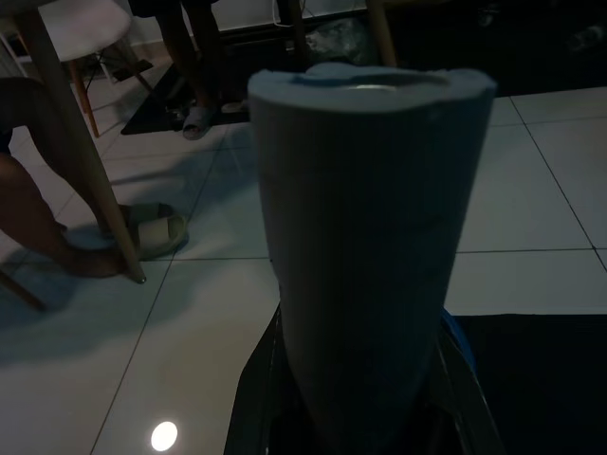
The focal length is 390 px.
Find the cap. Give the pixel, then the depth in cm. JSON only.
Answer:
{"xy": [369, 237], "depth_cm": 6.3}

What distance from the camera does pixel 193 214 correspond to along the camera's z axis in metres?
1.21

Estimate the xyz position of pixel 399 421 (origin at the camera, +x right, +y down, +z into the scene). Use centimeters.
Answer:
(1.6, 3.4, 6.7)

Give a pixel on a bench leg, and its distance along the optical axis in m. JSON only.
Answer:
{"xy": [81, 161], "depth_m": 0.878}

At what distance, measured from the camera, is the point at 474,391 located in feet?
0.22

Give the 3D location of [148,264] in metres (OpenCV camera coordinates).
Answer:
(-0.446, 0.107, 1.093)

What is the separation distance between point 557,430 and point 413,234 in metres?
0.79

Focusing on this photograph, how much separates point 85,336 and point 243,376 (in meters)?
1.06

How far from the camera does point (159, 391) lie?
2.718ft

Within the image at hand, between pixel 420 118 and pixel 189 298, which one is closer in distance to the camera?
pixel 420 118

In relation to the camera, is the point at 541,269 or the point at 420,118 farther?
the point at 541,269

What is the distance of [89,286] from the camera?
1075mm

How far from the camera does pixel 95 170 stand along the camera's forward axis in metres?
0.90

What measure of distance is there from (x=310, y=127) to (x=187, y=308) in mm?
978

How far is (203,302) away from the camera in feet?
3.17

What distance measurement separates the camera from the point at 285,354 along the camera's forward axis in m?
0.07

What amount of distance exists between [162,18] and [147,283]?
37.35 inches

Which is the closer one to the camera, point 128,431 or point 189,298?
point 128,431

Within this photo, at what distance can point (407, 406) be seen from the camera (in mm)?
67
